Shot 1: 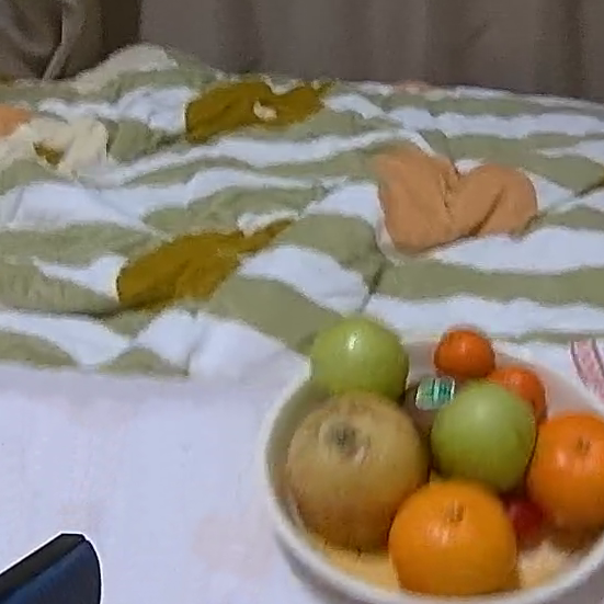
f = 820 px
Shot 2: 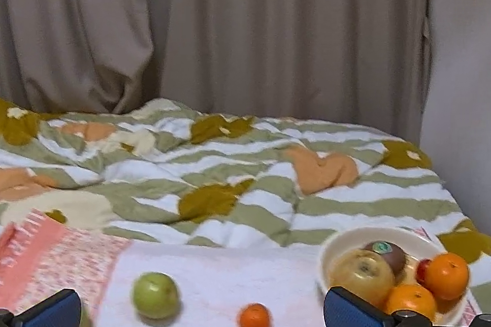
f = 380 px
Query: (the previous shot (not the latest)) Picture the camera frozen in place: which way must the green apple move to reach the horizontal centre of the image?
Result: Left.
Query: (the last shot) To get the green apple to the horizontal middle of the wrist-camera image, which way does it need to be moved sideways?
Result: Right.
